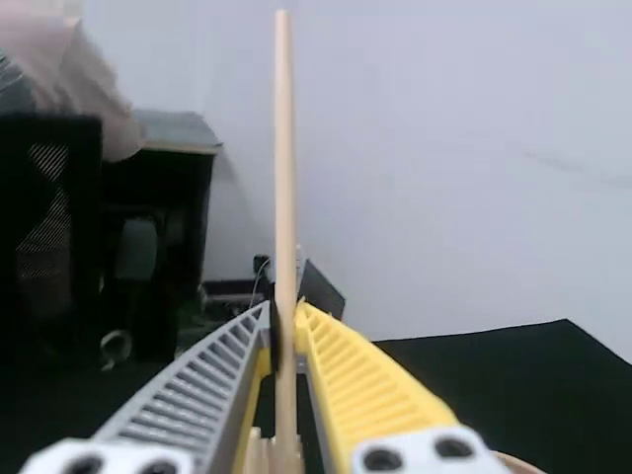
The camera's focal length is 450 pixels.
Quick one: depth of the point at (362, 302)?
111.1 cm
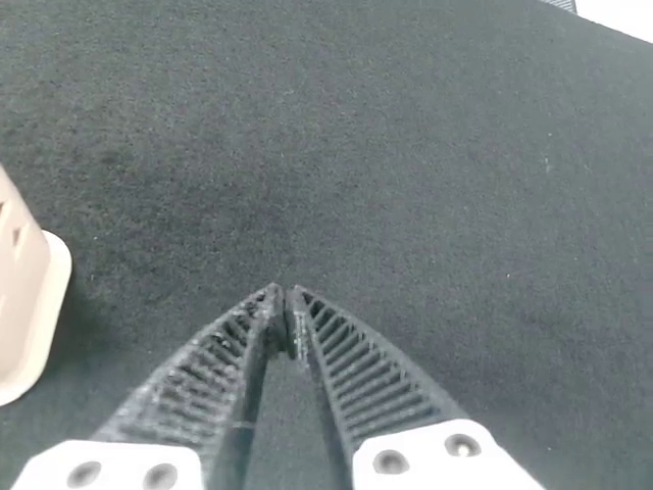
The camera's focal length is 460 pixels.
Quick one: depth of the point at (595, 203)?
28.2 cm
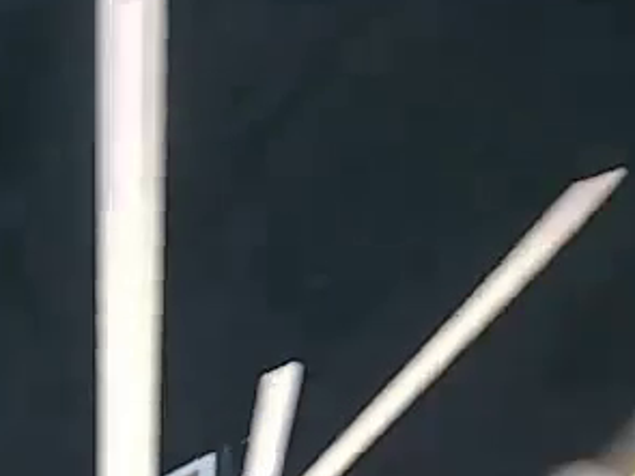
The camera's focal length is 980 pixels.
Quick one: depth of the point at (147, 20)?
33.0 cm
